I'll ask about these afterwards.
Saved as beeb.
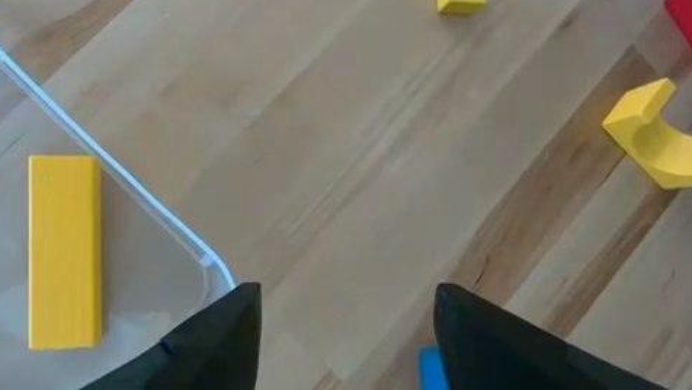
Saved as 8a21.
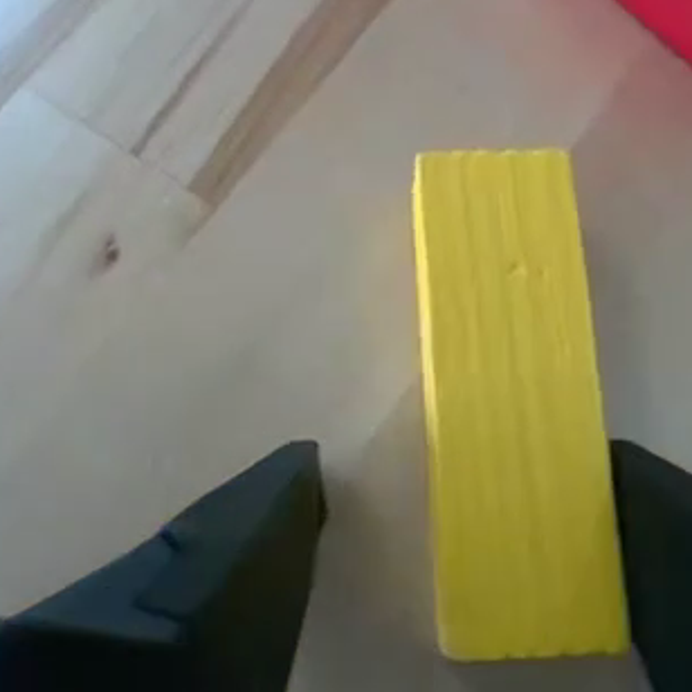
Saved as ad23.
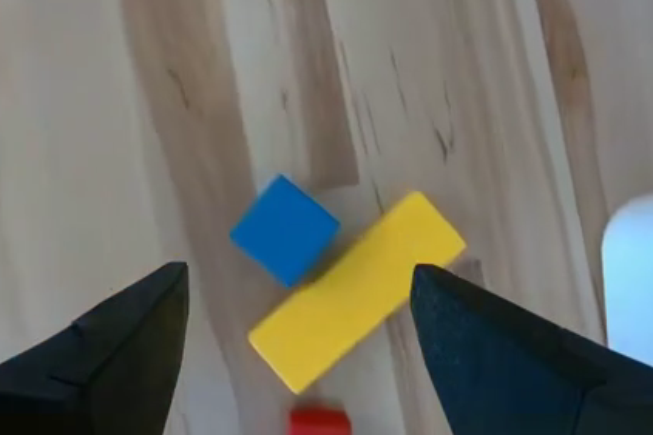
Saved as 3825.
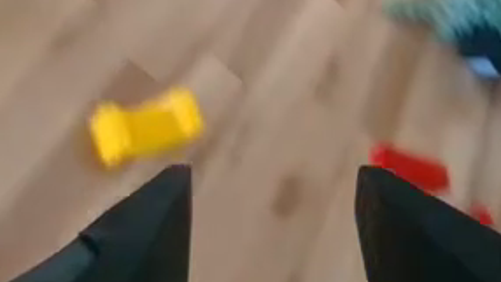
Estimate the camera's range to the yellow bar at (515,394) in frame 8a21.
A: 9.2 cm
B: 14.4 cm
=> A: 9.2 cm
